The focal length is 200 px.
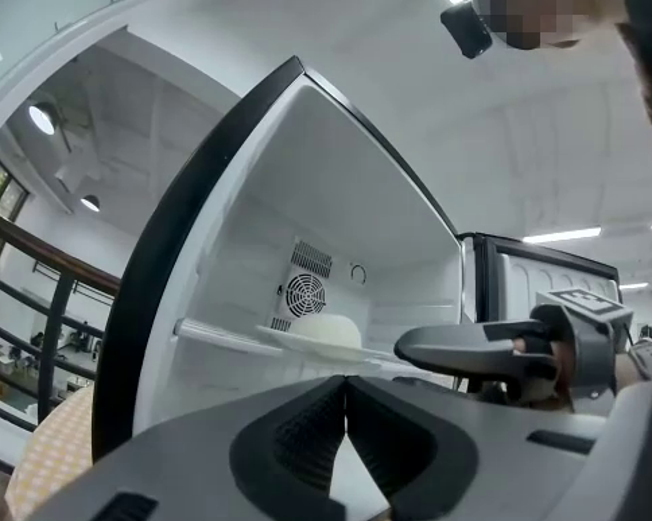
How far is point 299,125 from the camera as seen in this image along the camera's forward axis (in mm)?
198

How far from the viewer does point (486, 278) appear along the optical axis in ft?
0.908

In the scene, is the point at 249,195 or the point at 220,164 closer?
the point at 220,164

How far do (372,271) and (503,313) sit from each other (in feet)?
0.913

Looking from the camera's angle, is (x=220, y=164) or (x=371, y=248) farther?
(x=371, y=248)

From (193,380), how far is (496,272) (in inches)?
19.27

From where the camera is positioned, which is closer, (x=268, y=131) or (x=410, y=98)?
(x=268, y=131)

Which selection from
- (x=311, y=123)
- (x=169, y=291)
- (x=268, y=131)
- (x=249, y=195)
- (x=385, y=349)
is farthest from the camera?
(x=385, y=349)

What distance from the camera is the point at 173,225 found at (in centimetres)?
8.6

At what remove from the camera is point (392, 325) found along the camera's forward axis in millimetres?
375

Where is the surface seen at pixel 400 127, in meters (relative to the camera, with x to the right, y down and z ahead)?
(0.908, -1.695, 2.248)

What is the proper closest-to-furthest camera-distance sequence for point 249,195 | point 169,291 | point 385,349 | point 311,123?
1. point 169,291
2. point 311,123
3. point 249,195
4. point 385,349

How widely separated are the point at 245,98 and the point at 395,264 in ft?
1.279

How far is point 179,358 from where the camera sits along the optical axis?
220 millimetres

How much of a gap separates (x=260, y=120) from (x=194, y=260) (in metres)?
0.102

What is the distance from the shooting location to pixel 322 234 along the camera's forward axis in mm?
386

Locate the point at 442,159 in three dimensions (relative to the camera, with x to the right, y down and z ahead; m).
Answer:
(1.591, -1.441, 2.461)

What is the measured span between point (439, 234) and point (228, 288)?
344 mm

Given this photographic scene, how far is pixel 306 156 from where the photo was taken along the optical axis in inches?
9.24

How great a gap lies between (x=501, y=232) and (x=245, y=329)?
4566mm

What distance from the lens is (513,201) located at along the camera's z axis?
8.318ft

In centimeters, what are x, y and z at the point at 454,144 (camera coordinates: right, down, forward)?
(165.1, -156.1, 222.3)

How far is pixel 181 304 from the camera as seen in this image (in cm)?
9.3
